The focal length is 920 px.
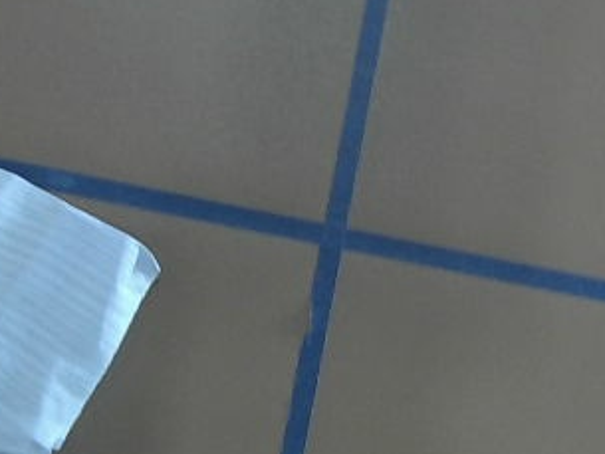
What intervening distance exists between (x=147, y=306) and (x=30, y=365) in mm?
54

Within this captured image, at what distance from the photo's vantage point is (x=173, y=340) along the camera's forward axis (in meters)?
0.39

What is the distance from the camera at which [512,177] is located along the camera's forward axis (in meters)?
0.42

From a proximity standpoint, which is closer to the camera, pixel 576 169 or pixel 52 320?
pixel 52 320

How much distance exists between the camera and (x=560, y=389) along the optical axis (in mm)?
398

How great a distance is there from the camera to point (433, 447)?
389 millimetres

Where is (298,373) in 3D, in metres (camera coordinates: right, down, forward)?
(-0.002, 0.063, 0.392)

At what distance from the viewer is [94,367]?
0.38 m

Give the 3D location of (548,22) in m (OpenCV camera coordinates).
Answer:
(0.115, -0.095, 0.439)

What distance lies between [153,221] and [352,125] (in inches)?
3.88

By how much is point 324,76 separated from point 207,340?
0.13m

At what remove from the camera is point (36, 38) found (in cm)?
42.1

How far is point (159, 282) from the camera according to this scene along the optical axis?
398 mm

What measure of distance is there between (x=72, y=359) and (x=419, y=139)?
181 mm

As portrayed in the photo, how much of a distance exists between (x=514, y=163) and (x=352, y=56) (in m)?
0.09

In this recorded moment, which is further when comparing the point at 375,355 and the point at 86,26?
the point at 86,26

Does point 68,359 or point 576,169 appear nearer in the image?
point 68,359

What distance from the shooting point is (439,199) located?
1.362 feet

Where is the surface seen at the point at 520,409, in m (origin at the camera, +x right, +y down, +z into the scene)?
(0.096, 0.080, 0.395)

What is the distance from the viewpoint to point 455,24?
0.44 meters

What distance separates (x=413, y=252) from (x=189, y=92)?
123 millimetres
